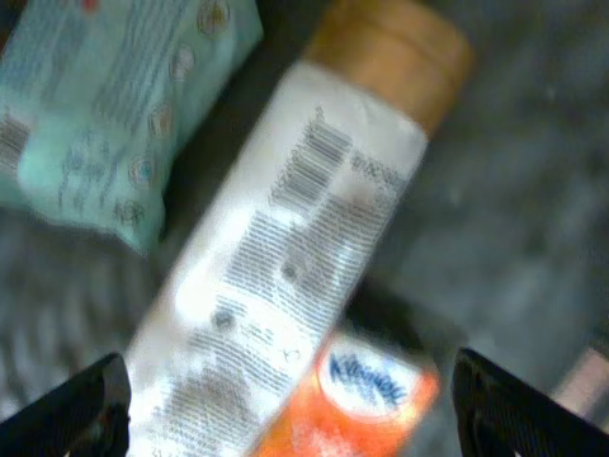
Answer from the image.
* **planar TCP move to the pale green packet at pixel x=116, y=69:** left: 6 cm, up: 6 cm
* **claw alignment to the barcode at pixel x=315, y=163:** right: 1 cm, up: 4 cm
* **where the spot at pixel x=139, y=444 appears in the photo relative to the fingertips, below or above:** below
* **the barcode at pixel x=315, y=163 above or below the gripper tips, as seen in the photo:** above
